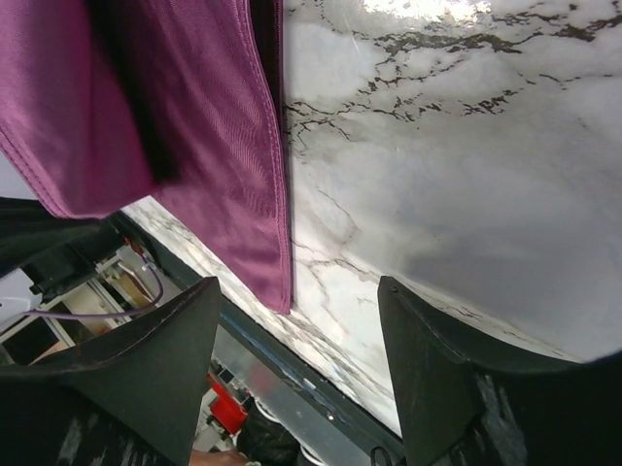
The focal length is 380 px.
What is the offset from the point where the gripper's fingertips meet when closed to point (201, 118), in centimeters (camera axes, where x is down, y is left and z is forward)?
(-7.5, 4.8, 3.4)

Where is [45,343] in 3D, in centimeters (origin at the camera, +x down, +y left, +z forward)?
(67.2, 166.7, 234.1)

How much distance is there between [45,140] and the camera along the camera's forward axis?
174 mm

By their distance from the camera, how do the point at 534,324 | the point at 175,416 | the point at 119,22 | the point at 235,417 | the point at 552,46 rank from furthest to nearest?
the point at 235,417 → the point at 119,22 → the point at 534,324 → the point at 175,416 → the point at 552,46

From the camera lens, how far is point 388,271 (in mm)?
160

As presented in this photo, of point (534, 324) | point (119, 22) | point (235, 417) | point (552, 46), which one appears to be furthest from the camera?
point (235, 417)

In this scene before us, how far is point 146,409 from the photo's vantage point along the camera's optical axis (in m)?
0.081

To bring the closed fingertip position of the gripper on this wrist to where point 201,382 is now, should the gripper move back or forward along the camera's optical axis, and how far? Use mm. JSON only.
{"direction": "back", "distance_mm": 31}

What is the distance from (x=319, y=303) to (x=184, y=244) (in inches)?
8.20

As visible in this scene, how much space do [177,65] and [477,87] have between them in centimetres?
13.2

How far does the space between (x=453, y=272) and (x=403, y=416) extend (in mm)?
52

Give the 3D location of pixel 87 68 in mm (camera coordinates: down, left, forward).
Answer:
(-80, 108, 180)

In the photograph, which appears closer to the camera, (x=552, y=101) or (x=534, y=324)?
(x=552, y=101)

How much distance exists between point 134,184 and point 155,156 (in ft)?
0.104

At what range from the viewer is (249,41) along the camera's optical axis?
0.120 metres

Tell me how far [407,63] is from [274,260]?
15.8cm

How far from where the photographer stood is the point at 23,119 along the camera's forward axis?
0.166 metres

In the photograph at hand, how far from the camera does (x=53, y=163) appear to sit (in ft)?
0.592

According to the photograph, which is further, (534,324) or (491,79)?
(534,324)

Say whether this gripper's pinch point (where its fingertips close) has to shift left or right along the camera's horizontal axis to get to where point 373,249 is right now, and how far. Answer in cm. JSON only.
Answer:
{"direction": "right", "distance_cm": 3.1}

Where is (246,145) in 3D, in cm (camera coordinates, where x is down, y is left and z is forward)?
(-4.0, 3.0, 16.9)

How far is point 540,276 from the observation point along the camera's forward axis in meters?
0.107

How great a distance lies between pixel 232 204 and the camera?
0.222 m

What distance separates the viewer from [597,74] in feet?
0.227

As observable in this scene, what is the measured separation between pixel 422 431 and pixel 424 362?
17mm

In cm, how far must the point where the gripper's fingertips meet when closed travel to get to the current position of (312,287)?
8.1

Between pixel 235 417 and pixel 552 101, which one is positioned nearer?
pixel 552 101
